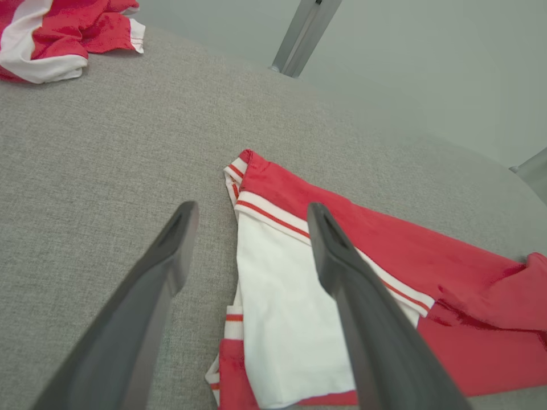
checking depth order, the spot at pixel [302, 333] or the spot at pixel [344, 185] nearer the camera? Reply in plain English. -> The spot at pixel [302, 333].
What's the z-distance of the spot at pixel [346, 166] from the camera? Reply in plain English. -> Looks like 31.8cm.
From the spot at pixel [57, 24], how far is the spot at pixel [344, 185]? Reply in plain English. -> Approximately 31.6cm.
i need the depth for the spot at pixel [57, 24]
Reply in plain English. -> Approximately 22.5cm.
